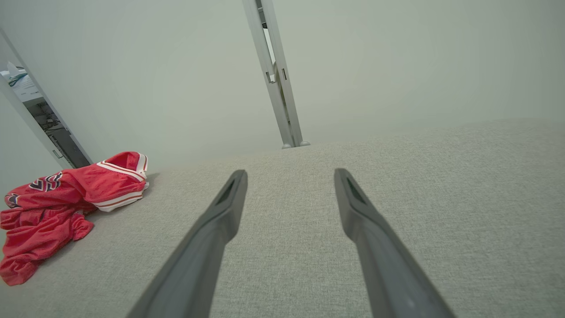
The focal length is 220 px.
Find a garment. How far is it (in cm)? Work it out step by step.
Location: (57, 202)
Edge pixels: (44, 176), (86, 235)
Span in the image = √((86 − 44)² + (235 − 176)²) = 72 px
True span ≈ 13.4 cm
Depth = focal length × true span ÷ span in the image = 220 × 13.4 ÷ 72 = 40.9 cm
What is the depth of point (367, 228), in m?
0.075
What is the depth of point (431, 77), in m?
0.631
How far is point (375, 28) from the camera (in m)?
0.595
